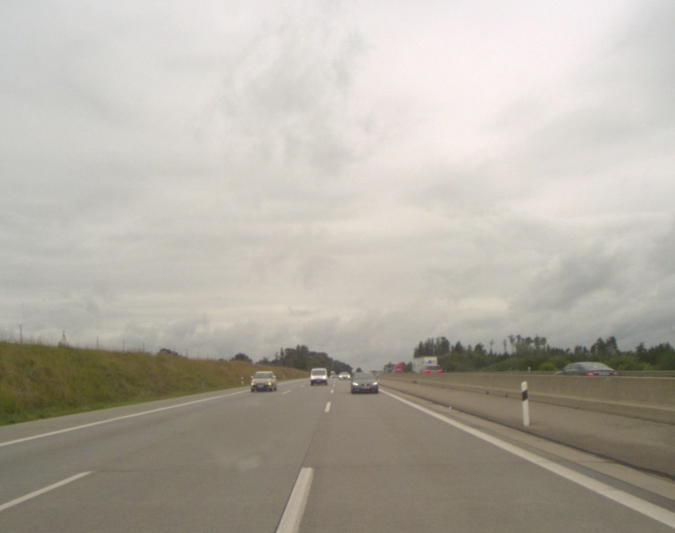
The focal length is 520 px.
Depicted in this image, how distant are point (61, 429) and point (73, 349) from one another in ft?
72.9

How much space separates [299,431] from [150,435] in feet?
13.2

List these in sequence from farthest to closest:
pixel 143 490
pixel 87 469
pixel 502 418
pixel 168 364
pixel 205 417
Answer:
pixel 168 364, pixel 205 417, pixel 502 418, pixel 87 469, pixel 143 490

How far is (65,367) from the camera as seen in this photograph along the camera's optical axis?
3191 centimetres

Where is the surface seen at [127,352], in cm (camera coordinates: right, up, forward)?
(-1894, -773, 4581)

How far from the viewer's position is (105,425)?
1632cm

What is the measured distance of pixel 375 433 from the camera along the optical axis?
42.3 ft

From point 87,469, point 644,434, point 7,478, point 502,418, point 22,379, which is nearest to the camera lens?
point 7,478

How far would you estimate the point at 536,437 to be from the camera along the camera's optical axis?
11.6 metres

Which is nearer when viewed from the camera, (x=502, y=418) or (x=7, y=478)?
(x=7, y=478)

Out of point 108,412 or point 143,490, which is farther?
point 108,412

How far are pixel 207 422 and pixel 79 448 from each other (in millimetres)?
5581

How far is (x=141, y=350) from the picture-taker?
48.2m

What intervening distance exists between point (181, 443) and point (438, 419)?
8.09 metres

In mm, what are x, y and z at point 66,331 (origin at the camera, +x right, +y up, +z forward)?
(-19464, -4712, 36632)

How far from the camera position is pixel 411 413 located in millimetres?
18504

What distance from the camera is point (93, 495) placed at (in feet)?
22.4

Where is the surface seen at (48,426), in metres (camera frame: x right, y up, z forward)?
(-9.63, -5.26, 16.40)

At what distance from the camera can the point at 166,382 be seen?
4432 cm

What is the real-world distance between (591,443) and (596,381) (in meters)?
3.94

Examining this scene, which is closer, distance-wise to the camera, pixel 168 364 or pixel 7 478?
pixel 7 478

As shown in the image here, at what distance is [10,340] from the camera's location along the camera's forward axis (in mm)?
30548

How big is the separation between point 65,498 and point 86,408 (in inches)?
720
